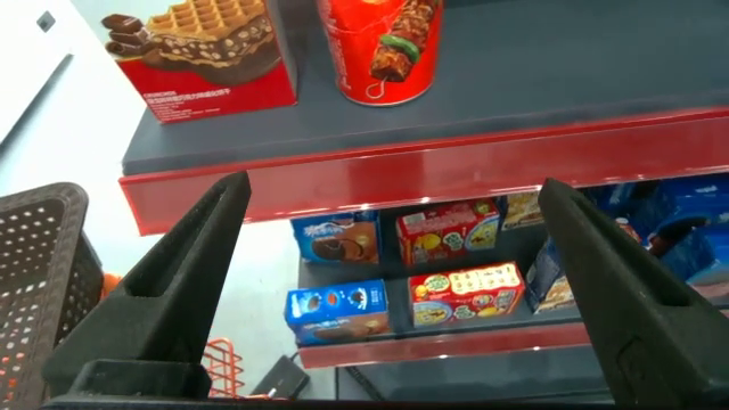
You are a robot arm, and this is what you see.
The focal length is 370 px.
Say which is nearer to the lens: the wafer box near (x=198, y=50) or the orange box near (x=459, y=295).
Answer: The nearer one is the wafer box.
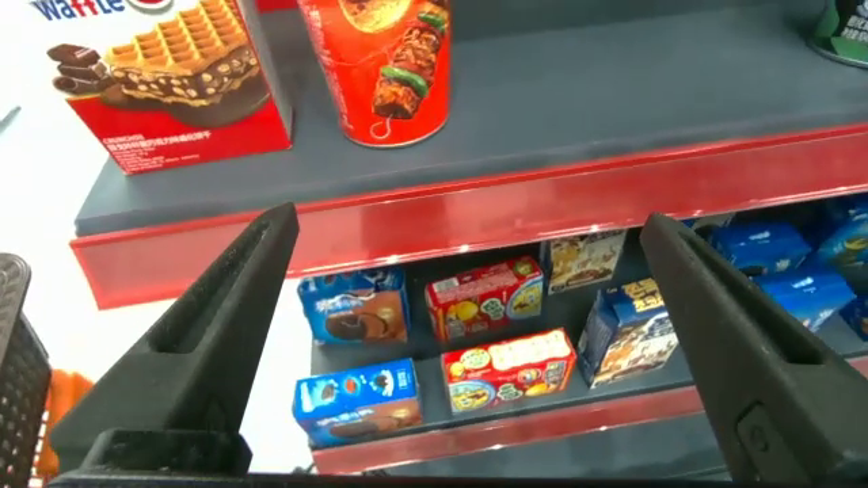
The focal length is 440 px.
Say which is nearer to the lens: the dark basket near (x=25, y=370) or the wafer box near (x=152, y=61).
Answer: The nearer one is the wafer box.
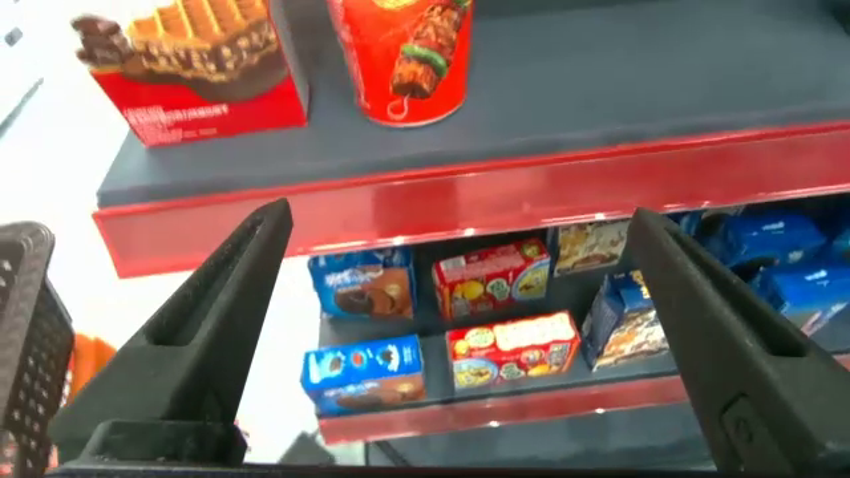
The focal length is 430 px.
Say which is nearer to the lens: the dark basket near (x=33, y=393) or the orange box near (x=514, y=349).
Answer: The nearer one is the dark basket.
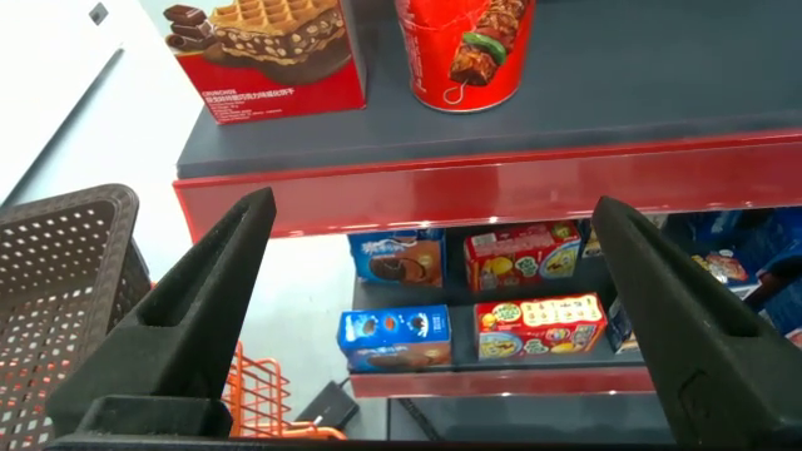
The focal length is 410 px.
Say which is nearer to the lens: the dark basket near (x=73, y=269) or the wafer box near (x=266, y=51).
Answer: The nearer one is the wafer box.
